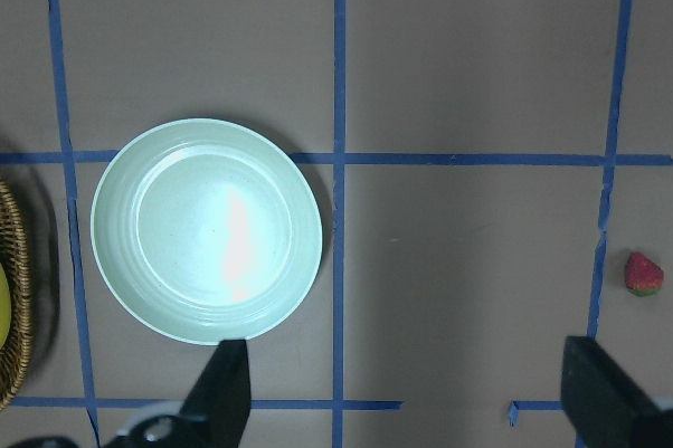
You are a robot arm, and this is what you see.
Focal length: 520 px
1. Can you confirm the plate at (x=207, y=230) lies to the right of the end effector? Return JSON.
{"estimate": false}
2. Give the along-axis distance from the fingertip plane to the plate. I need it in meters. Return JSON.
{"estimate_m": 0.303}
